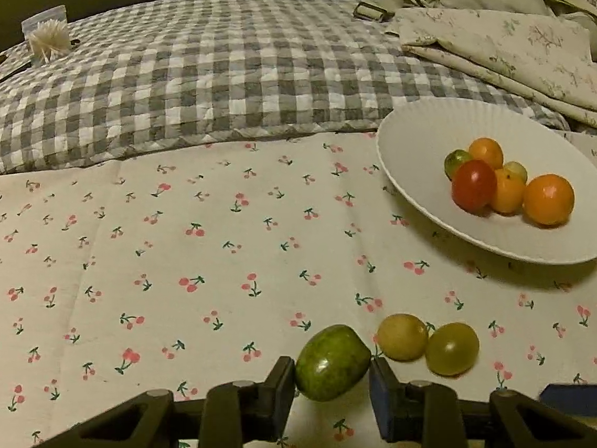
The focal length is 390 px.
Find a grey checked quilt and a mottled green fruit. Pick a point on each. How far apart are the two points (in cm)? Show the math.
Grey checked quilt: pixel (206, 68), depth ≈ 32.9 cm
Mottled green fruit: pixel (329, 362), depth ≈ 14.3 cm
Offset in the image plane ≈ 26.3 cm
Depth offset = 32.9 − 14.3 = 18.6 cm
Total distance = √(offset in the image plane² + depth offset²) = √(26.3² + 18.6²) = 32.2 cm
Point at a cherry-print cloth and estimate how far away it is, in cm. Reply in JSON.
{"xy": [181, 262], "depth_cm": 25.5}
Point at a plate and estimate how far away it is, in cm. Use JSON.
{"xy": [421, 131], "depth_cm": 32.3}
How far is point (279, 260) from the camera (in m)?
0.258
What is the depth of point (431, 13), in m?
0.480
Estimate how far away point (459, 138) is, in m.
0.337
